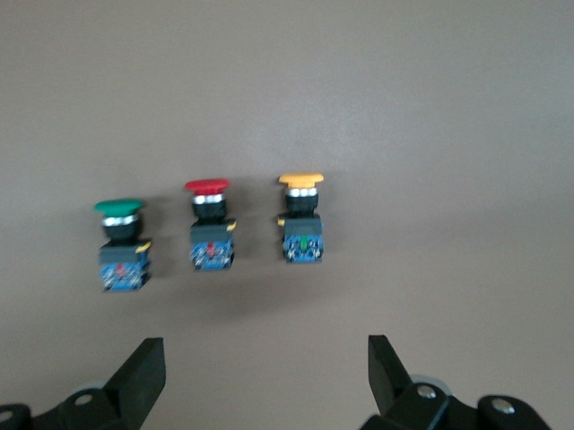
If this image were mirrored top-to-bottom, would the green-capped button near (122, 206) then be to the right or left of the yellow cap near (308, 179)?
1. left 2. right
Answer: 1.
Relative to the green-capped button near (122, 206), is the camera's pointing error a rightward one?
1. yes 2. no
Answer: 1.
